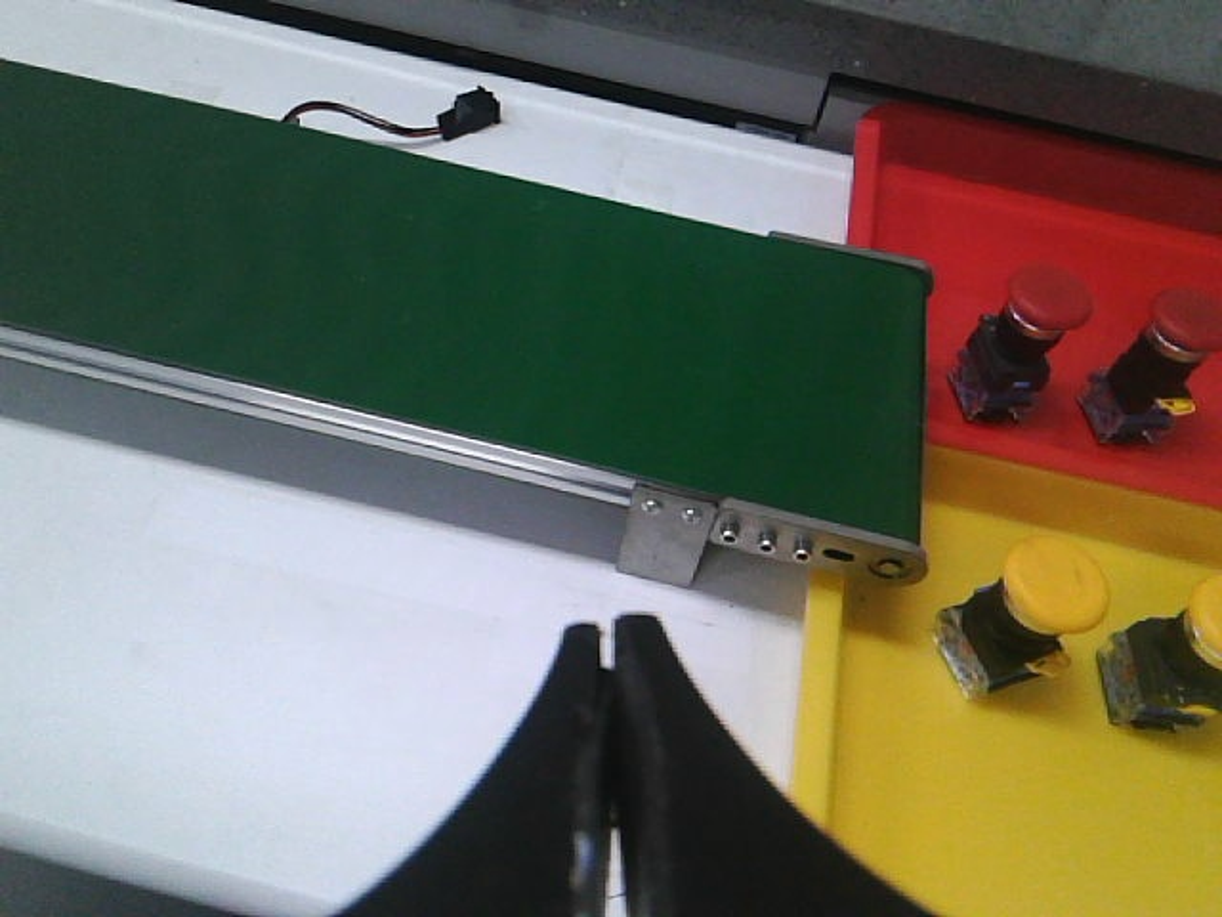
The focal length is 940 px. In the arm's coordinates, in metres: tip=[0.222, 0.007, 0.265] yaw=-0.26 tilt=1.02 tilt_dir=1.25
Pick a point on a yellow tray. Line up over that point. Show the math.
Yellow tray: pixel (1003, 803)
Going straight down, the gripper lands: below the picture
Error right in the picture ≈ 0.171 m
Error up in the picture ≈ 0.064 m
Picture right, in the arm's axes = (cos(yaw), sin(yaw)) = (cos(-0.26), sin(-0.26)) = (0.966, -0.257)
Picture up, in the arm's axes = (-sin(yaw), cos(yaw)) = (0.257, 0.966)
Move = error right × picture right + error up × picture up = 0.171 × (0.966, -0.257) + 0.064 × (0.257, 0.966) = (0.182, 0.018) m
Goal = tip + move = (0.222, 0.007) + (0.182, 0.018) = (0.404, 0.025) m
Distance to move = √(0.182² + 0.018²) = 0.183 m
Lined up already (within 0.02 m)? 0.183 ≥ 0.02, so no
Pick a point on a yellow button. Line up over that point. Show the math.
Yellow button: pixel (1054, 581)
Going straight down, the gripper lands: below the picture
Error right in the picture ≈ 0.173 m
Error up in the picture ≈ 0.119 m
Picture right, in the arm's axes = (cos(yaw), sin(yaw)) = (cos(-0.26), sin(-0.26)) = (0.966, -0.257)
Picture up, in the arm's axes = (-sin(yaw), cos(yaw)) = (0.257, 0.966)
Move = error right × picture right + error up × picture up = 0.173 × (0.966, -0.257) + 0.119 × (0.257, 0.966) = (0.198, 0.070) m
Goal = tip + move = (0.222, 0.007) + (0.198, 0.070) = (0.420, 0.077) m
Distance to move = √(0.198² + 0.070²) = 0.210 m
Lined up already (within 0.02 m)? 0.210 ≥ 0.02, so no
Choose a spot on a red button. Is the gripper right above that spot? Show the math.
Red button: pixel (1051, 297)
Going straight down, the gripper lands: below the picture
Error right in the picture ≈ 0.211 m
Error up in the picture ≈ 0.259 m
Picture right, in the arm's axes = (cos(yaw), sin(yaw)) = (cos(-0.26), sin(-0.26)) = (0.966, -0.257)
Picture up, in the arm's axes = (-sin(yaw), cos(yaw)) = (0.257, 0.966)
Move = error right × picture right + error up × picture up = 0.211 × (0.966, -0.257) + 0.259 × (0.257, 0.966) = (0.270, 0.196) m
Goal = tip + move = (0.222, 0.007) + (0.270, 0.196) = (0.492, 0.203) m
Distance to move = √(0.270² + 0.196²) = 0.334 m
Lined up (within 0.02 m)? 0.334 ≥ 0.02, so no
